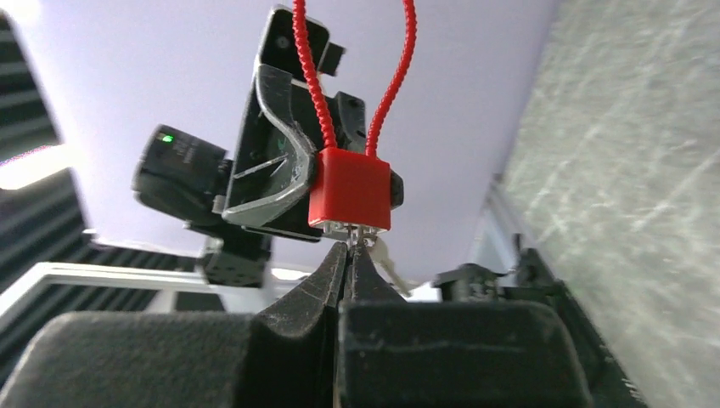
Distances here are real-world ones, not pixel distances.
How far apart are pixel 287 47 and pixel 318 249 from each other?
60.6cm

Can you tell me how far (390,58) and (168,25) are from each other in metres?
0.365

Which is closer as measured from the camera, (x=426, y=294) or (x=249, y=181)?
(x=249, y=181)

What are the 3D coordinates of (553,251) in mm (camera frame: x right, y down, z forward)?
(253, 66, 497)

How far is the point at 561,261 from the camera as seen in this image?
0.475m

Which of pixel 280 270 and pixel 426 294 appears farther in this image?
pixel 280 270

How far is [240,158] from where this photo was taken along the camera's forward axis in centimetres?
20.9

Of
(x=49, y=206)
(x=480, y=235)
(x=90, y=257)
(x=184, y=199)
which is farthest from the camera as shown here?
(x=90, y=257)

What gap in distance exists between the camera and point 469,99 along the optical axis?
63.0cm

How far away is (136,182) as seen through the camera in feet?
0.889

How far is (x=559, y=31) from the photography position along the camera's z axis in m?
0.525

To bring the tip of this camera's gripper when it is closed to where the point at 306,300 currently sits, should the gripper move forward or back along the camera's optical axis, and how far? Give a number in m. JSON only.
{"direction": "back", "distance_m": 0.064}

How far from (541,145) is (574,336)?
27.3 cm

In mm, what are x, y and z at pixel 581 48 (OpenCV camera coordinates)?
(277, -198, 472)

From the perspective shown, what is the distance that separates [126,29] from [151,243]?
0.469 meters

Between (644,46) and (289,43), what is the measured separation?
0.355m

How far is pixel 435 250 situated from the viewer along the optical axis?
0.806 metres

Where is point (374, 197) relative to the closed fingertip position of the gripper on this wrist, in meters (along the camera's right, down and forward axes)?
(0.009, -0.021, 0.002)

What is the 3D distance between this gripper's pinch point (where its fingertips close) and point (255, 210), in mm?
64

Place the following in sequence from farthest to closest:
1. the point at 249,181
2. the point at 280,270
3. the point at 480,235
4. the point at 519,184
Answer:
the point at 280,270 > the point at 480,235 > the point at 519,184 > the point at 249,181

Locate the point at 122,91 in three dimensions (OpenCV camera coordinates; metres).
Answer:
(-0.445, -0.202, 0.665)

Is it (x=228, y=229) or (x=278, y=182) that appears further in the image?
(x=228, y=229)

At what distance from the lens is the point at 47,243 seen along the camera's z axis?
2414 millimetres

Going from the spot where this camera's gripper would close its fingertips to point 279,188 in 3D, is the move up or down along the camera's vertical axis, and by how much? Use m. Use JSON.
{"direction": "up", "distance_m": 0.025}

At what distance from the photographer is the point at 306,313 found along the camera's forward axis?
77mm

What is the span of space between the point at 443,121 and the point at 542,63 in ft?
0.582

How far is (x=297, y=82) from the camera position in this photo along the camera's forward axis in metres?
0.253
